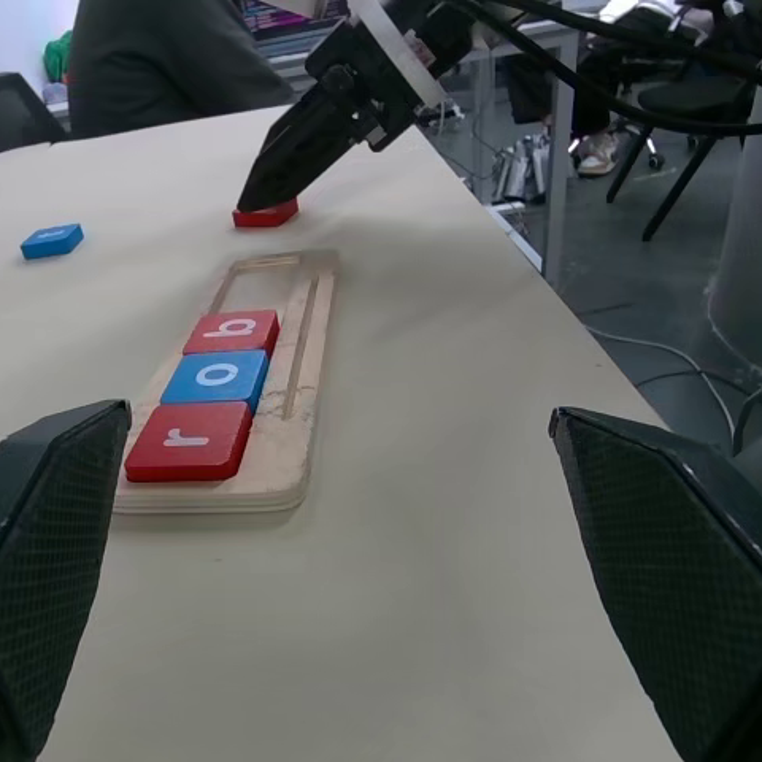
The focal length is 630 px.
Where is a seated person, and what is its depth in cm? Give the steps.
Position in the image: (159, 64)
Opposite edges: (69, 70), (256, 50)
Size in the image = sqrt((256 - 69)^2 + (70 - 50)^2) = 188 px
True size ≈ 30.3 cm
Depth = focal length * true size / size in the image = 630 * 30.3 / 188 = 101.5 cm
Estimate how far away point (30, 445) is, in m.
0.076
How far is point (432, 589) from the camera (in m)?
0.137
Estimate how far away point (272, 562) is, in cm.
15.3
